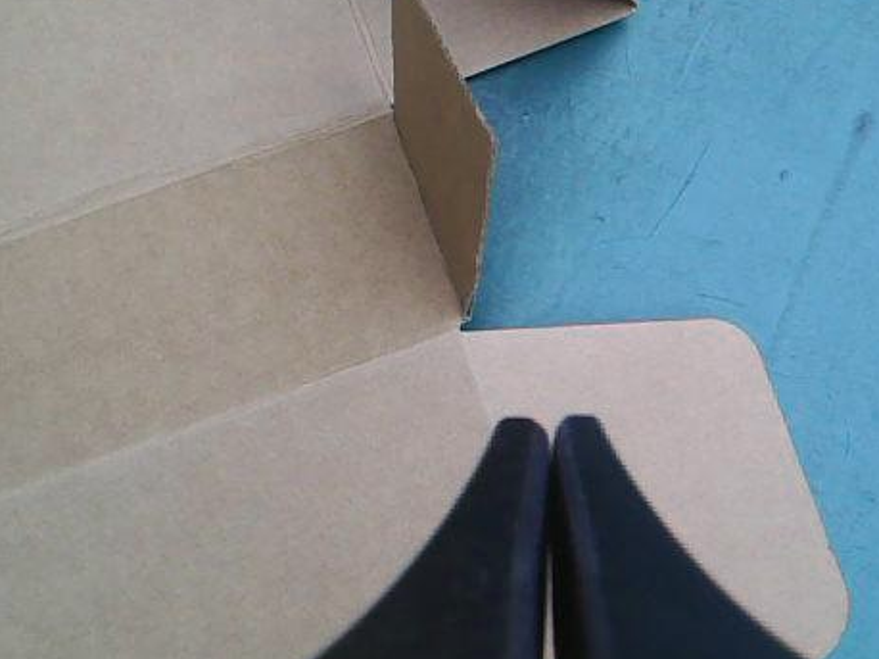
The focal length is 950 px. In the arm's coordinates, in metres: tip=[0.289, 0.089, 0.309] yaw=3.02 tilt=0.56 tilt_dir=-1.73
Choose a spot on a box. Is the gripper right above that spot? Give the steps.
Box: at (133, 300)
Spot straight below the gripper: (513, 442)
Gap right in the picture ≈ -0.142 m
Gap up in the picture ≈ 0.049 m
Picture right, in the arm's axes = (cos(yaw), sin(yaw)) = (cos(3.02), sin(3.02)) = (-0.993, 0.121)
Picture up, in the arm's axes = (-sin(yaw), cos(yaw)) = (-0.121, -0.993)
Move = gap right × picture right + gap up × picture up = -0.142 × (-0.993, 0.121) + 0.049 × (-0.121, -0.993) = (0.135, -0.066) m
Target = tip + move = (0.289, 0.089) + (0.135, -0.066) = (0.424, 0.023) m
Distance to move = √(0.135² + (-0.066)²) = 0.150 m
Lined up (within 0.02 m)? 0.150 ≥ 0.02, so no
